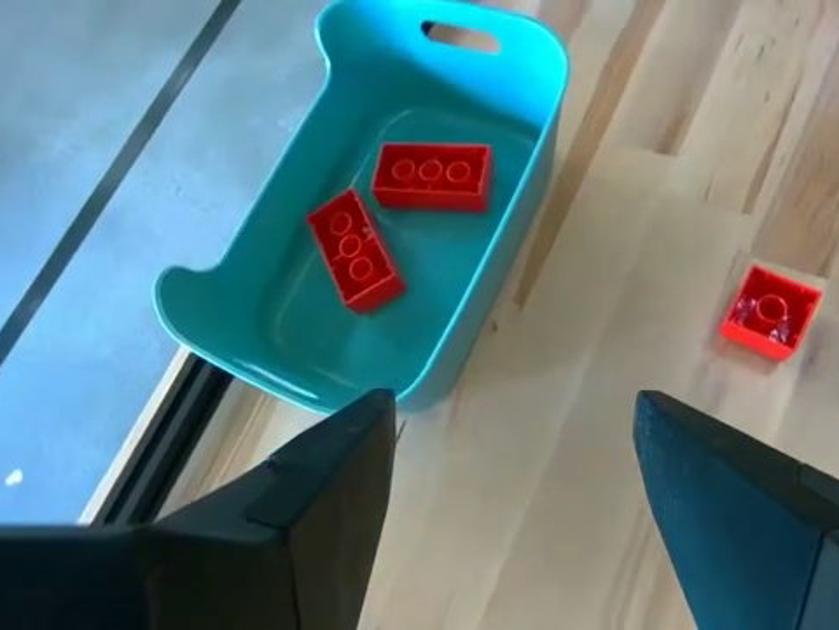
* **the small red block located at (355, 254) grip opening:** 31 mm.
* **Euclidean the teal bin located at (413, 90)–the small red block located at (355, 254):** 111 mm.
